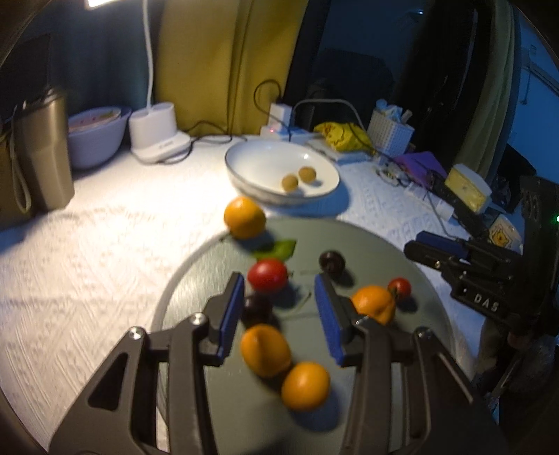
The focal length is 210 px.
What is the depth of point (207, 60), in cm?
28.4
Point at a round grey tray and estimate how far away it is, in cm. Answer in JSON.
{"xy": [367, 245], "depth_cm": 25.7}
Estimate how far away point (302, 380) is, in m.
0.108
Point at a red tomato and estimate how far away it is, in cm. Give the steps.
Position in the image: (267, 275)
Opposite edges: (251, 286), (285, 264)
Span in the image = sqrt((285 - 251)**2 + (286 - 264)**2) = 40 px
Actual span ~ 3.4 cm
Distance = focal length * actual span / span in the image = 210 * 3.4 / 40 = 17.9 cm
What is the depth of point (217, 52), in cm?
27.6
